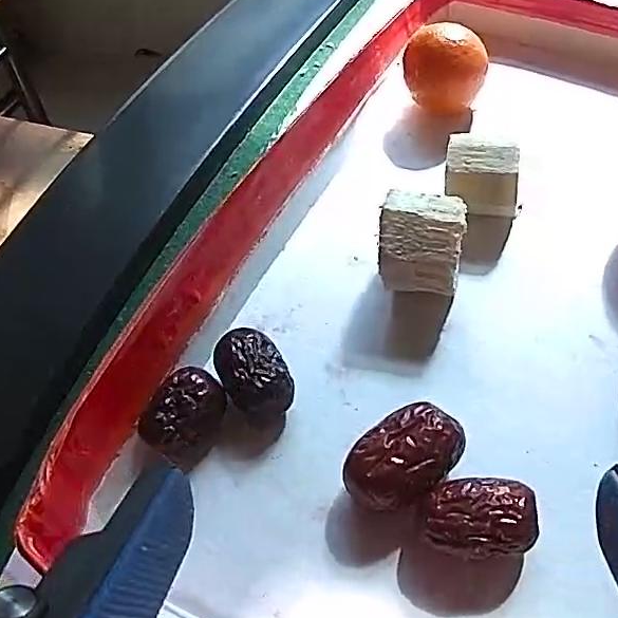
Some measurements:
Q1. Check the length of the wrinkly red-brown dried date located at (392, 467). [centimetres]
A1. I'd say 3 centimetres.

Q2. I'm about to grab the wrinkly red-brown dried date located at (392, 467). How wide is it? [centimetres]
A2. Approximately 2 centimetres.

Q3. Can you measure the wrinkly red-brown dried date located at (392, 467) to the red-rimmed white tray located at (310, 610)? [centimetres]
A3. About 4 centimetres, straight-line.

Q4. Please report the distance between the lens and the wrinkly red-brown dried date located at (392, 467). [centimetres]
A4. About 15 centimetres.

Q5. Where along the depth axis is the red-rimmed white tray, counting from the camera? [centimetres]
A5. Roughly 15 centimetres.

